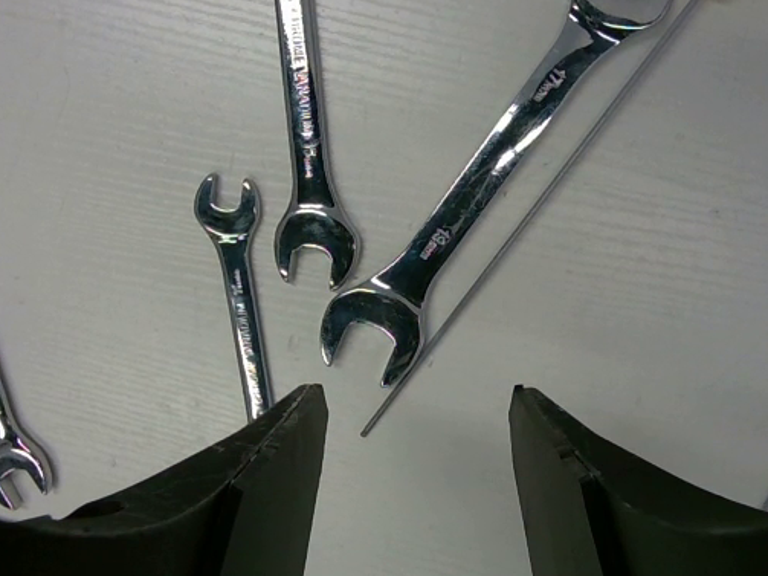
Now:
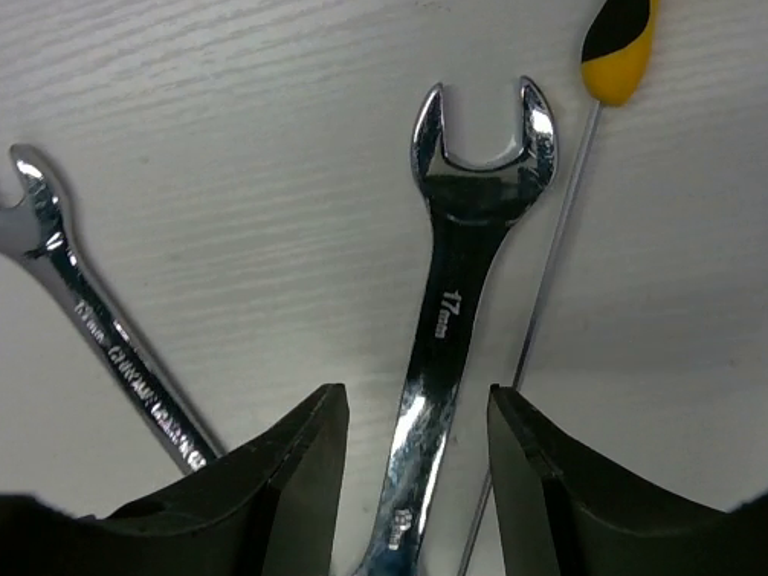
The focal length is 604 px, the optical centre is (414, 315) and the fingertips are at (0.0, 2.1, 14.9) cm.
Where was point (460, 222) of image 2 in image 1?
[590, 23]
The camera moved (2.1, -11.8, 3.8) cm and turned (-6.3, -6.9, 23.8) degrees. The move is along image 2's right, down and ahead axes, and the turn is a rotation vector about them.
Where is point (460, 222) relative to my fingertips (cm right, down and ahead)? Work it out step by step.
In image 1: (590, 23)
Lens distortion: small
Corrected for the turn = (590, 23) rotated by (6.3, 6.9, -23.8) degrees = (521, -142)
Parallax in y = -142 - 222 = -364 px
Pixels from centre = -142 - 315 = -457 px
Depth = (focal length * move down - pixels from centre * move ahead) / parallax = (604 * (-11.8) - (-457) * 3.8) / (-364) = (-7127.2 - (-1736.6)) / (-364) = -5390.6 / (-364) = 14.8 cm
Right of the camera = (x - centre x) * depth / focal length = (460 - 414) * 14.8 / 604 = 1.1 cm
Down from the camera = (y - centre y) * depth / focal length = (222 - 315) * 14.8 / 604 = -2.3 cm
From the fingertips = (right, down, depth) - fingertips = (1.1, -2.3, 14.8) - (0.0, 2.1, 14.9) = (1.1, -4.4, -0.1) cm
Between the fingers? no
